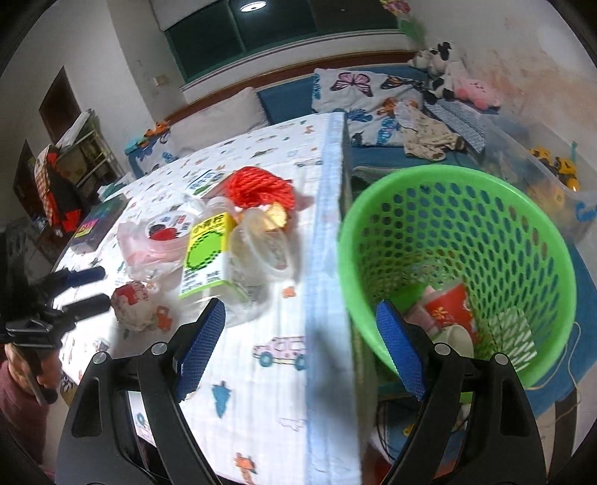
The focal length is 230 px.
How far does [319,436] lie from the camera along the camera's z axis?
0.360 feet

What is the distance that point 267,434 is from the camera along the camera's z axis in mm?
118

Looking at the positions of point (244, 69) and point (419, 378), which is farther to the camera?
point (244, 69)

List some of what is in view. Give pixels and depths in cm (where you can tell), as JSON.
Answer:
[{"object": "clear toy bin", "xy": [552, 179]}, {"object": "green basket", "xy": [496, 209], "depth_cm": 22.2}, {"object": "red paper cup", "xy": [448, 310], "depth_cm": 28.0}]

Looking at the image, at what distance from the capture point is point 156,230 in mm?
265

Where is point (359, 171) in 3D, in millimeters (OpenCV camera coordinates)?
(228, -269, 839)

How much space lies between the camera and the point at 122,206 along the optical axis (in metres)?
0.536

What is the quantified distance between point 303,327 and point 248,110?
124.2cm

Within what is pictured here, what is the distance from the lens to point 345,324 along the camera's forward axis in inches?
6.41

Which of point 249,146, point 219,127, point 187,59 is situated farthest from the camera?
point 187,59

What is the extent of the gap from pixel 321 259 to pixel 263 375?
11.5 centimetres

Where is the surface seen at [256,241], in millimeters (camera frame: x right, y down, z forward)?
(-36, 1, 189)

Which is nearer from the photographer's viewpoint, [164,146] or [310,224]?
[310,224]

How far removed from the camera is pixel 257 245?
189 millimetres

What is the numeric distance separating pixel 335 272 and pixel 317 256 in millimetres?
29

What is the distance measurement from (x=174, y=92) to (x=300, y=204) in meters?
2.177

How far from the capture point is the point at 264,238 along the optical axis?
0.672ft

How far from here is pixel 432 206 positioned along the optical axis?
27.8 cm
